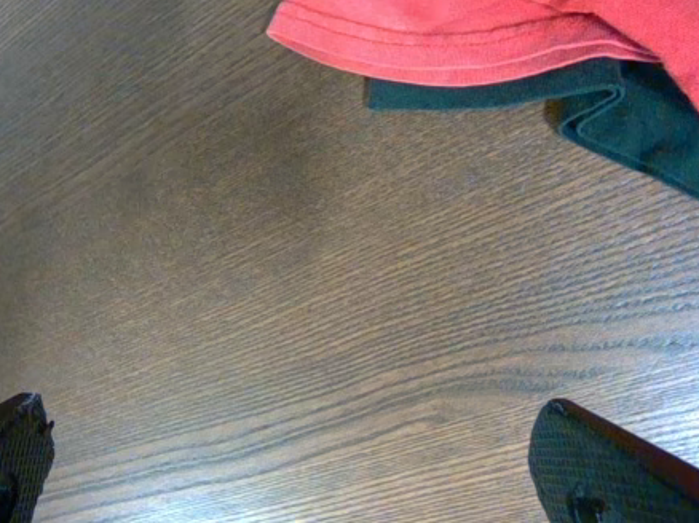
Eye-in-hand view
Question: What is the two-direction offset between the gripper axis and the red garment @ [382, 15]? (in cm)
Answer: right 3.7; up 6.5

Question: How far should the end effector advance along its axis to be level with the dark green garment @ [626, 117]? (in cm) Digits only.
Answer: 11.7

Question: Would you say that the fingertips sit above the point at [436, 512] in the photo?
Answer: yes

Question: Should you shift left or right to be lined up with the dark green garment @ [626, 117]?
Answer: right

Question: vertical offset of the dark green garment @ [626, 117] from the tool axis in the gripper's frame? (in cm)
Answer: up 3.2

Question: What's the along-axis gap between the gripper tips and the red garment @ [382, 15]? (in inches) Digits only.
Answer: 6.4

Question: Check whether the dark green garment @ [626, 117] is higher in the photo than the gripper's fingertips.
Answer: yes

